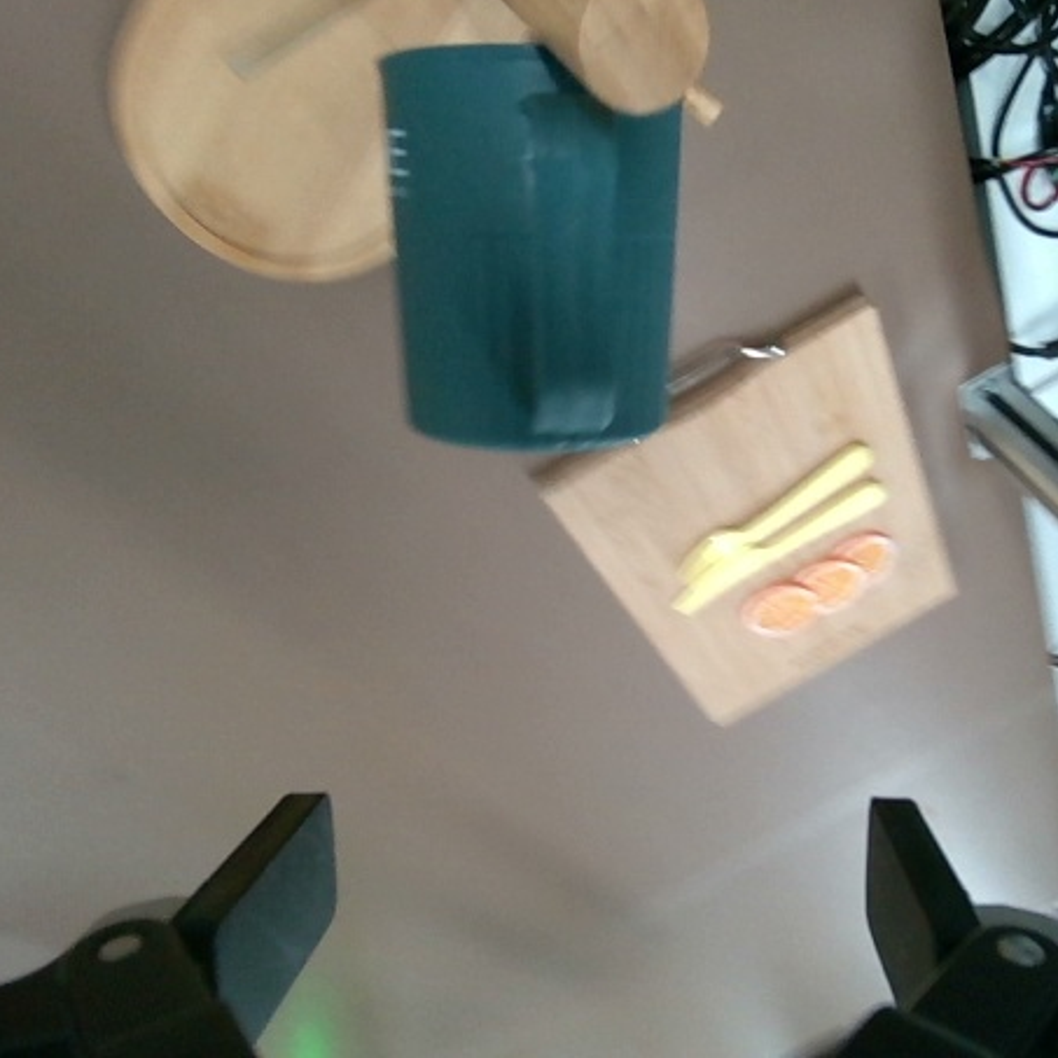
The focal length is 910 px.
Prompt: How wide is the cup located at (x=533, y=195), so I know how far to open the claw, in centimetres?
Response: 5.8 centimetres

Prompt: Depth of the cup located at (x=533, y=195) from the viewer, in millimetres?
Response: 175 millimetres

